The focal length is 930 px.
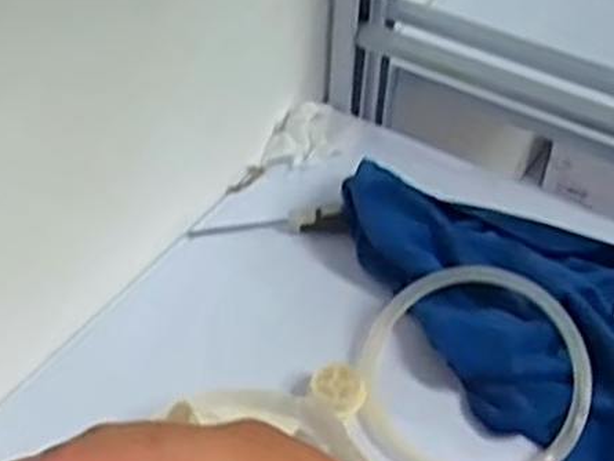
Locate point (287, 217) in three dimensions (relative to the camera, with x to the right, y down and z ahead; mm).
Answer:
(-20, -13, 945)

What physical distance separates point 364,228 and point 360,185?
0.144ft

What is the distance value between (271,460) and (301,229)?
2.189ft

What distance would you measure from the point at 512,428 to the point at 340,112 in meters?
0.459

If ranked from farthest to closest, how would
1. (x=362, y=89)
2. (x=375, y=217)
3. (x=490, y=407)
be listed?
1. (x=362, y=89)
2. (x=375, y=217)
3. (x=490, y=407)

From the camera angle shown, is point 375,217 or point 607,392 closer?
point 607,392

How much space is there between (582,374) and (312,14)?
49.9 cm

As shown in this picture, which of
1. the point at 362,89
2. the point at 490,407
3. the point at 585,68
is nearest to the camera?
the point at 490,407

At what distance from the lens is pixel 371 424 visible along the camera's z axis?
75.8cm

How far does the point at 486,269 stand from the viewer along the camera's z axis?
2.674 ft

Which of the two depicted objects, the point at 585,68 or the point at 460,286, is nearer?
the point at 460,286

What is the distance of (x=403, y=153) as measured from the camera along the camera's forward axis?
102.0 centimetres

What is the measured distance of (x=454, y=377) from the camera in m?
0.789

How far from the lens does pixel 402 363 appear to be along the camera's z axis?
816 millimetres

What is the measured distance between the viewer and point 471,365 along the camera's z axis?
0.790m

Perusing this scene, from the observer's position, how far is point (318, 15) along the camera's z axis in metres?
1.043

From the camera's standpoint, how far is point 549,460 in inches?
29.20

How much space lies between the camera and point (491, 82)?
102.7cm

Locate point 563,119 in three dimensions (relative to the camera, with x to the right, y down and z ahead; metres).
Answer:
(0.280, -0.122, 1.030)

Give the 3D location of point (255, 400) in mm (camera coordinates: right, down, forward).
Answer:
(-42, 138, 752)

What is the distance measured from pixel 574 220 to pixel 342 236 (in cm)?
23.2

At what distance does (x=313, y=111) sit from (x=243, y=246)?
0.686ft

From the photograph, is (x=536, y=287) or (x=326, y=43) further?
(x=326, y=43)
